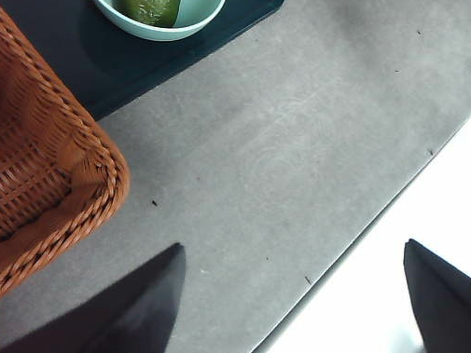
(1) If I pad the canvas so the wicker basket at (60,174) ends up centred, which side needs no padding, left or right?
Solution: right
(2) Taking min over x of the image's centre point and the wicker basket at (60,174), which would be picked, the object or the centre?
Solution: the object
